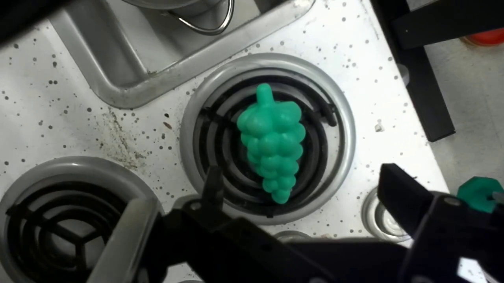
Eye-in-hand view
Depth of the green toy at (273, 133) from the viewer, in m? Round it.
~0.18 metres

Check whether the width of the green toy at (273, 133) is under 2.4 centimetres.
No

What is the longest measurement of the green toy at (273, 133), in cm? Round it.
~8 centimetres

